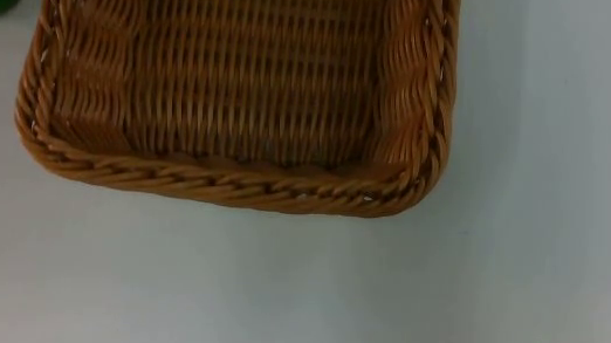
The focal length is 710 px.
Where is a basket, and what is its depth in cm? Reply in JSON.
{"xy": [275, 76], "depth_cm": 38.8}
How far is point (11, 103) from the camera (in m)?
0.39
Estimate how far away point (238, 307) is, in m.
0.37
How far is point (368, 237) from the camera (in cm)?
37.7
